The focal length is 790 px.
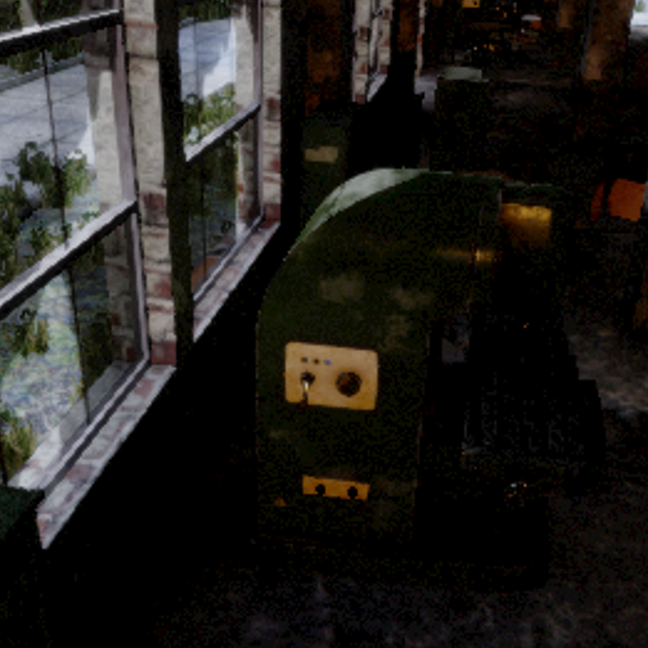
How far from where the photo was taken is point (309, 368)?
11.9 ft

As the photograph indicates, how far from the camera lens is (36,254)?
23.9 feet

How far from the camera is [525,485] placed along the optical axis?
3.13 meters

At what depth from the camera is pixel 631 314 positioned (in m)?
6.27

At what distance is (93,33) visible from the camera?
10.7ft

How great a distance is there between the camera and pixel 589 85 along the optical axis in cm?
1098

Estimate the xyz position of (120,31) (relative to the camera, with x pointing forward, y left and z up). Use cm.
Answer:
(321, 77, 115)

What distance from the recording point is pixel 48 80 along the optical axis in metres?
14.1

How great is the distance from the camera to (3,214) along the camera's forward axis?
7.91 meters

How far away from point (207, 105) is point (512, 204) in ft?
34.8

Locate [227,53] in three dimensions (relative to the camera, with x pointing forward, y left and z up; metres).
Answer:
(17.31, 1.97, 5.85)

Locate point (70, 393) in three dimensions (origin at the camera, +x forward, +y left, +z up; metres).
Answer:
(5.25, 1.52, -0.41)

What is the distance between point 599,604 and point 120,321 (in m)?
2.72

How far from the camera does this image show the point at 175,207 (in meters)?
3.65
